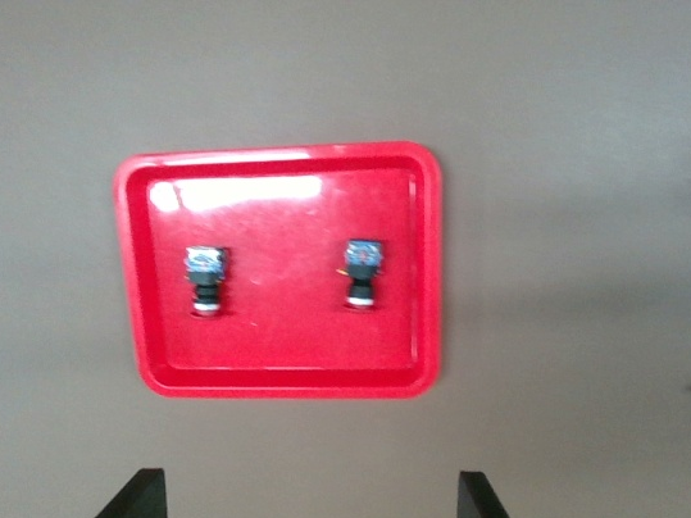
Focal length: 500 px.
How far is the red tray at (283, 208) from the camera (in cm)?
53.0
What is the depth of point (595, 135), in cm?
48.6
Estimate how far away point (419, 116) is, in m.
0.496
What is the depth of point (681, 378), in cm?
53.7
